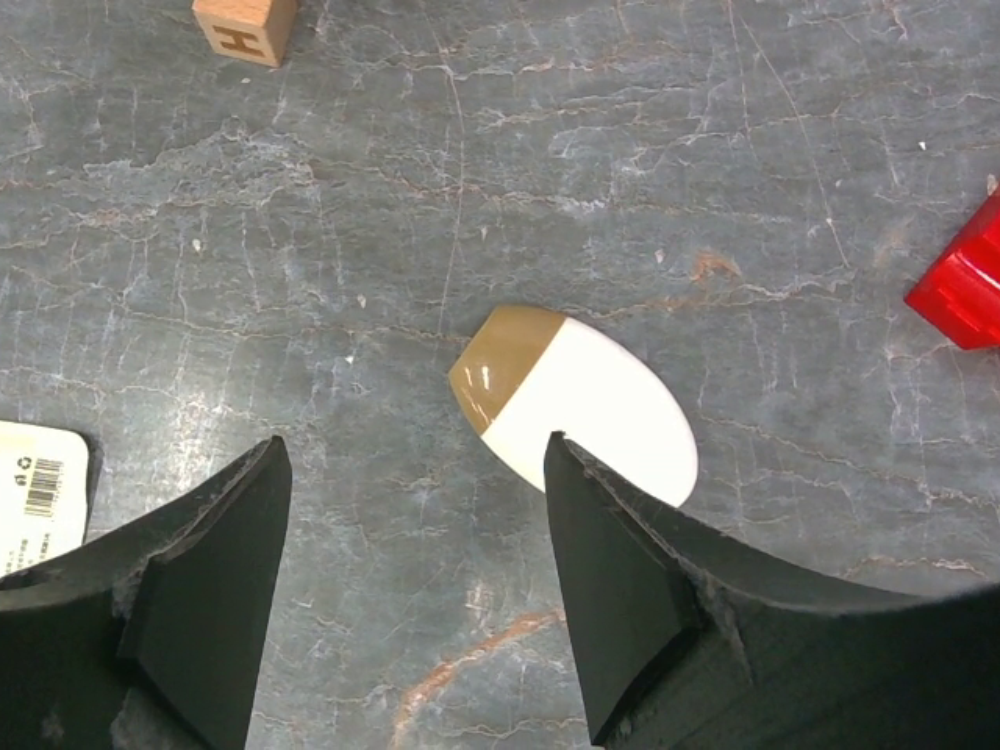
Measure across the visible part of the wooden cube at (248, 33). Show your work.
Physical span ~ 3.3 cm
Endpoints: (205, 33), (288, 33)
Apparent span = 288 - 205 = 83 px
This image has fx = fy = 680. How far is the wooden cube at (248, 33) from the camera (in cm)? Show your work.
Depth = focal length * physical span / apparent span = 680 * 3.3 / 83 = 27.0 cm
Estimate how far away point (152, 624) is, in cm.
7.4
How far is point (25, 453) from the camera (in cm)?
26.7
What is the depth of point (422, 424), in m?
0.269
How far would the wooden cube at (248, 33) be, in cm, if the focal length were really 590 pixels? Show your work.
Depth = focal length * physical span / apparent span = 590 * 3.3 / 83 = 23.5 cm
